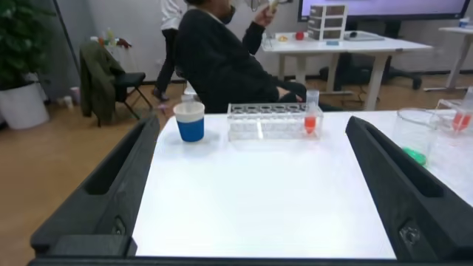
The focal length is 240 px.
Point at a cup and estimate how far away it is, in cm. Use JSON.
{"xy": [189, 110], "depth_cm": 60.1}
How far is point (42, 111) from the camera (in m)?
2.46
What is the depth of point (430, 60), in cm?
336.4
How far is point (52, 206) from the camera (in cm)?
142.8
